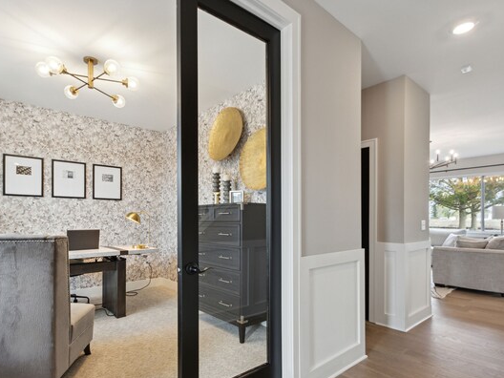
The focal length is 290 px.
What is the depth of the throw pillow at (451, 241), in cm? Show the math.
Edges: (453, 233), (449, 247)
Real span ~ 27.2 cm
Apparent span = sqrt((453 - 449)**2 + (247 - 233)**2) = 15 px
Distance = focal length * real span / apparent span = 290 * 27.2 / 15 = 525.9 cm
